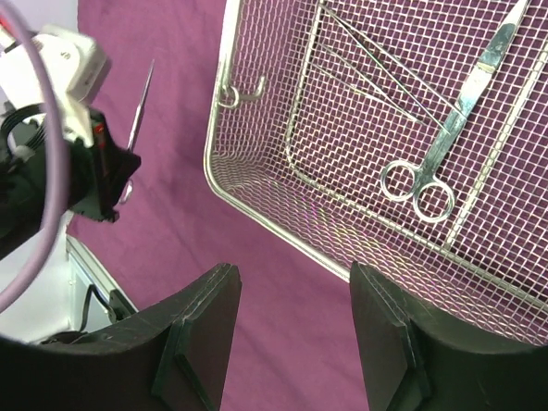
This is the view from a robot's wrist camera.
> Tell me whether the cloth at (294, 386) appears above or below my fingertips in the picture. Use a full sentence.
The cloth at (294, 386) appears below the fingertips in the picture.
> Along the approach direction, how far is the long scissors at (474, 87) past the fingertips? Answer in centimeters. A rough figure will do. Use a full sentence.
Moving straight along its axis, the tool tip reaches the level of the long scissors at (474, 87) after 11 cm.
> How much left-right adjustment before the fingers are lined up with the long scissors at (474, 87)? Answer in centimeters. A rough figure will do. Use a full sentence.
Laterally, the long scissors at (474, 87) lie away from the gripper tips by 11 cm right.
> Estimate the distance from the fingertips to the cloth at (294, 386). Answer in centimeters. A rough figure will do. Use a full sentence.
Measured at the fingertips, my distance to the cloth is 26 cm.
